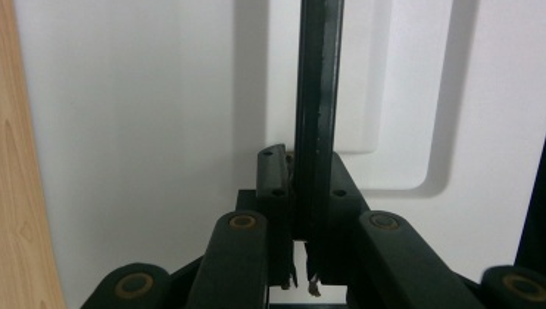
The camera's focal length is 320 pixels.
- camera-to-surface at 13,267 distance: 295 mm.
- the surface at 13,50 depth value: 253 mm.
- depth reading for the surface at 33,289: 300 mm.
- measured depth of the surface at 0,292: 300 mm.
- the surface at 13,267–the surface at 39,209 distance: 68 mm.
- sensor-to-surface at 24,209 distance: 282 mm.
